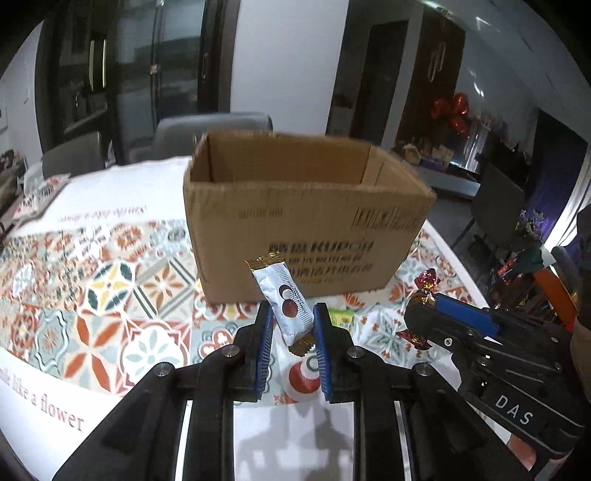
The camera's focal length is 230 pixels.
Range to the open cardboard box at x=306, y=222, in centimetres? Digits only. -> 18.2
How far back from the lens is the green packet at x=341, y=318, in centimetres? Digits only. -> 24.7
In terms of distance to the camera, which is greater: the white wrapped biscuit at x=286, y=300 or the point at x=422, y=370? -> white wrapped biscuit at x=286, y=300
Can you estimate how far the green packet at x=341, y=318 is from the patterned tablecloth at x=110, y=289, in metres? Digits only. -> 0.306
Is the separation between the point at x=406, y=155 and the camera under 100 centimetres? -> No
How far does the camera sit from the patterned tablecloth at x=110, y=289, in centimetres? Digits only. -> 23.4
